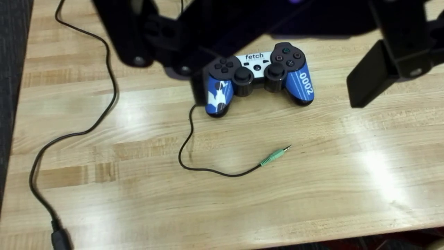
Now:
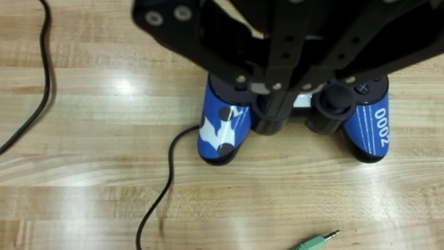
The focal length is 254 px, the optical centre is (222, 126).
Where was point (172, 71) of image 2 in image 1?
hidden
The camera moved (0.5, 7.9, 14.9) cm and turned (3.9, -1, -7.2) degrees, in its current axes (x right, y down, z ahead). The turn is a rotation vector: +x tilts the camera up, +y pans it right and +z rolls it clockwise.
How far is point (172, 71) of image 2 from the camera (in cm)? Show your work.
Same point in image 1: hidden, so can't triangulate
Depth by eye ≈ 21.6 cm
